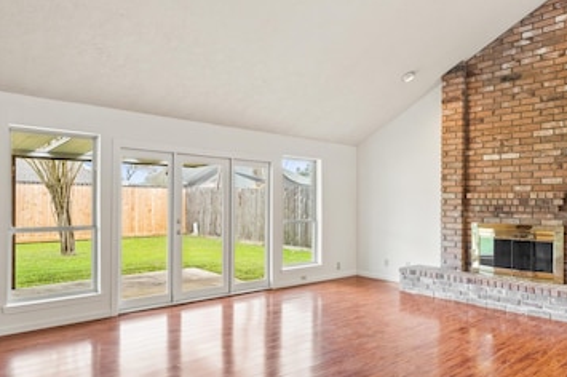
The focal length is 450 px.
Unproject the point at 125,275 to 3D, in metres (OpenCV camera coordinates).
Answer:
(-1.88, 1.04, 5.27)

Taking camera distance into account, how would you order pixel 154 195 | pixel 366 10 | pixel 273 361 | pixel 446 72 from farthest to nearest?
pixel 446 72, pixel 154 195, pixel 366 10, pixel 273 361

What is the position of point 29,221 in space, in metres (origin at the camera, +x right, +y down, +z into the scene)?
(-2.55, 0.33, 4.46)

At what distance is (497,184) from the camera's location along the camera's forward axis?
19.3 ft

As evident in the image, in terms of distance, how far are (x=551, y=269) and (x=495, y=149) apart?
1.65 metres

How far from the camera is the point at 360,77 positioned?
18.7ft

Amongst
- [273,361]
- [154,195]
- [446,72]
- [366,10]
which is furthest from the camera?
[446,72]

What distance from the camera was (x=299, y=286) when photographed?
21.4 feet

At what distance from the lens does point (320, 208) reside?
23.3 feet

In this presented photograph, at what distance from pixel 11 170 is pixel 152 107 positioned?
5.09ft

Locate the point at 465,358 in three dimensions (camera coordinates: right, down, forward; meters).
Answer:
(1.47, 1.38, 3.58)

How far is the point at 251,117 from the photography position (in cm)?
585

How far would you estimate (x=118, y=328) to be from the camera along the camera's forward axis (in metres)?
4.39

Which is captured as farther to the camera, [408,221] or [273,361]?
[408,221]

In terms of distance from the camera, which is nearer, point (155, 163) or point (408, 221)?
point (155, 163)

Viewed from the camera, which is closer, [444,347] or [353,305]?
[444,347]

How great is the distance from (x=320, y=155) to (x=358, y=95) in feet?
4.34

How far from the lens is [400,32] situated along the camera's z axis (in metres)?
5.07

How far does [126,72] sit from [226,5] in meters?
1.23

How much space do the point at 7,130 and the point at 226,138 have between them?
8.24ft

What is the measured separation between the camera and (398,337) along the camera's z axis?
162 inches

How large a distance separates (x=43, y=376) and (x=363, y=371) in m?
2.34

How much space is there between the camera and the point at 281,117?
6063 millimetres
